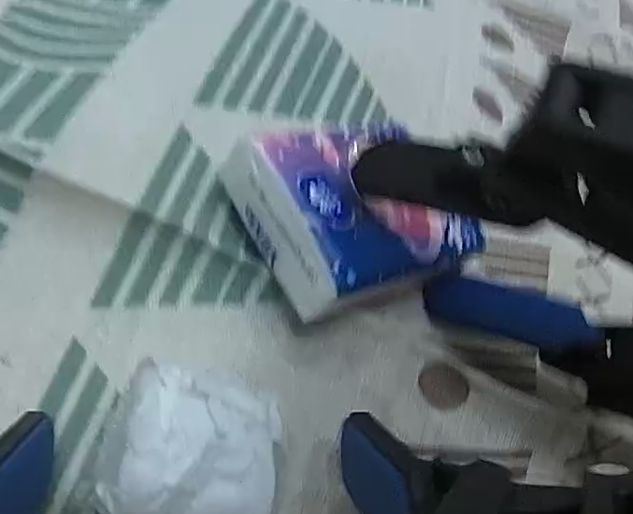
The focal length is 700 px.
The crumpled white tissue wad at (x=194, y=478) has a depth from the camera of 14.0 centimetres.
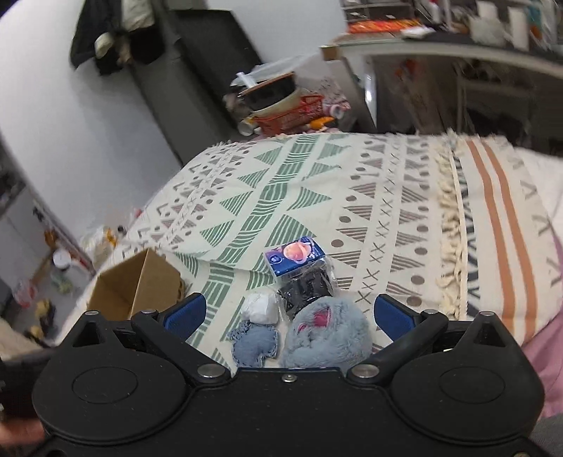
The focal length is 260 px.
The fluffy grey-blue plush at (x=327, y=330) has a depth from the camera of 23.0 centimetres.
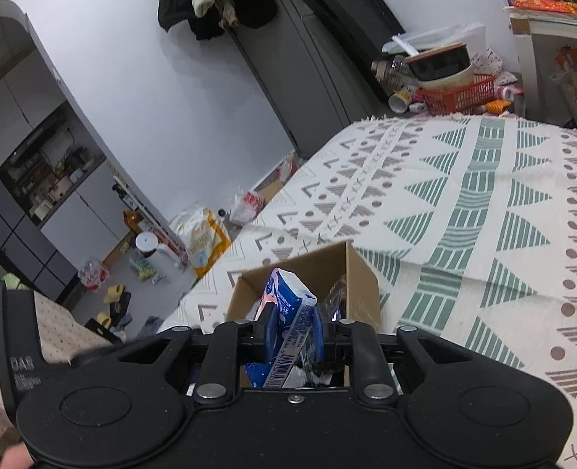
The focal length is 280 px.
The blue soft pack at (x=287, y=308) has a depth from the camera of 13.3 centimetres.
